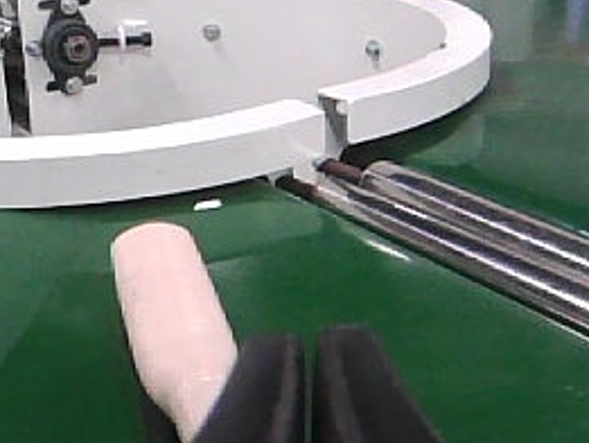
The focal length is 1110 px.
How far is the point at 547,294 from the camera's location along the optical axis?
57.2cm

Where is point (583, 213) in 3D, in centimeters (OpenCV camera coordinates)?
(17.4, -0.5, 67.4)

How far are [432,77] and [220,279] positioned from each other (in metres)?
0.283

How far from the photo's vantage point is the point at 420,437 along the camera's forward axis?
93 mm

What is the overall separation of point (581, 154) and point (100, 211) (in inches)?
13.00

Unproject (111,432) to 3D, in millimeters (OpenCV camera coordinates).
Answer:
(-75, 86, 468)

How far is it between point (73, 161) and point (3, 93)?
20.22 inches

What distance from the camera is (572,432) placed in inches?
18.16

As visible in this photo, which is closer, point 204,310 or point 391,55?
point 204,310

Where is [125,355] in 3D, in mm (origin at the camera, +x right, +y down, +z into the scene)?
(-78, 62, 524)

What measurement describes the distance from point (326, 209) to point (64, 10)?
1.872ft

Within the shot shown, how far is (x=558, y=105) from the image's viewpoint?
0.874 meters

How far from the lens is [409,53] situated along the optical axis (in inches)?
40.73

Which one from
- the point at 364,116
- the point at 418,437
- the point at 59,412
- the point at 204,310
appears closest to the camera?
the point at 418,437

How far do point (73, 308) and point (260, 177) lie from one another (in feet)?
0.643

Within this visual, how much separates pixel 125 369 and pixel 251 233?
6.23 inches

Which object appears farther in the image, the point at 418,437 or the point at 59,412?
the point at 59,412

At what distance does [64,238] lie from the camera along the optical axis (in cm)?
64.3

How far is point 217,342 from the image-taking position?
0.415 metres

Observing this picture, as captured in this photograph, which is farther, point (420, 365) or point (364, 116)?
point (364, 116)

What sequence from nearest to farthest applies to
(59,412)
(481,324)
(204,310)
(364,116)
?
1. (204,310)
2. (59,412)
3. (481,324)
4. (364,116)

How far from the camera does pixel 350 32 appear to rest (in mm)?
1134

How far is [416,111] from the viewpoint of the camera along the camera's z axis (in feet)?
2.599
